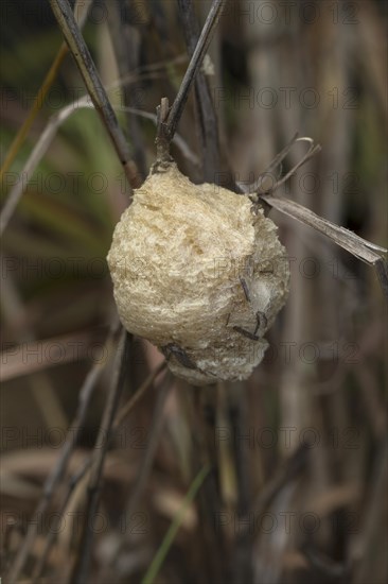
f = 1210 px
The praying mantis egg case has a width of 24 mm.
